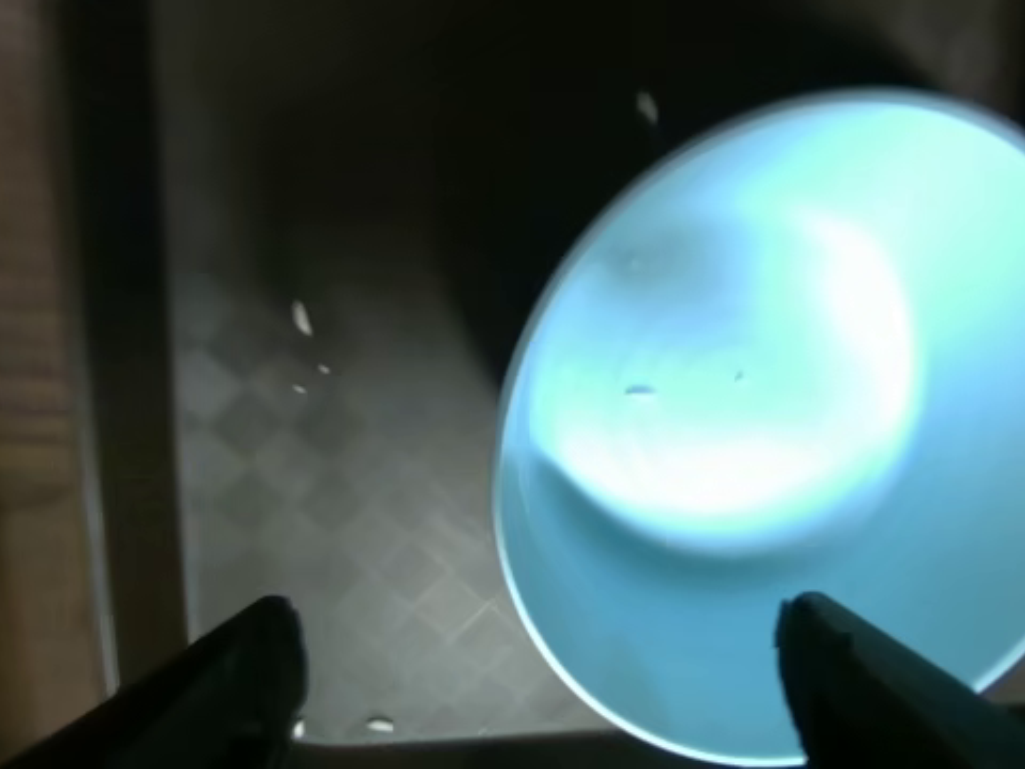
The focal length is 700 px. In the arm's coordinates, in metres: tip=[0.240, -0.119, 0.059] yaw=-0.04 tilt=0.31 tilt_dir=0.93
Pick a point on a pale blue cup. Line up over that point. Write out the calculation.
Pale blue cup: at (825, 394)
Spot straight below the gripper: (509, 570)
Gap right in the image ≈ 0.083 m
Gap up in the image ≈ 0.017 m
Image right, in the arm's axes = (cos(yaw), sin(yaw)) = (cos(-0.04), sin(-0.04)) = (0.999, -0.040)
Image up, in the arm's axes = (-sin(yaw), cos(yaw)) = (0.040, 0.999)
Move = gap right · image right + gap up · image up = 0.083 · (0.999, -0.040) + 0.017 · (0.040, 0.999) = (0.084, 0.014) m
Goal = tip + move = (0.240, -0.119) + (0.084, 0.014) = (0.324, -0.105) m
Distance to move = √(0.084² + 0.014²) = 0.085 m
Lined up before moving (within 0.02 m)? 0.085 ≥ 0.02, so no
